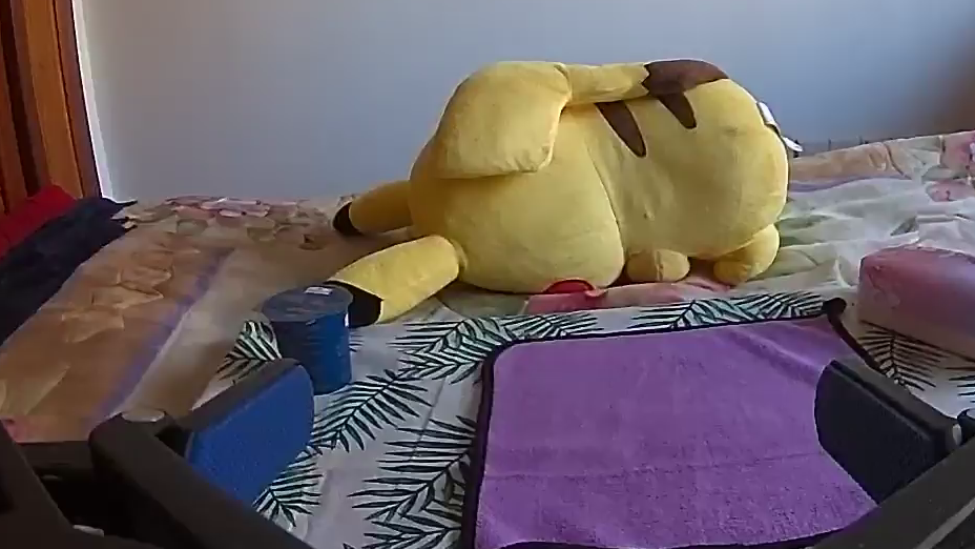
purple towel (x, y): [663, 441]
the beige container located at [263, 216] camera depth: not visible
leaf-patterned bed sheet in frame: yes
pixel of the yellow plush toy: [595, 183]
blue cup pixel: [316, 336]
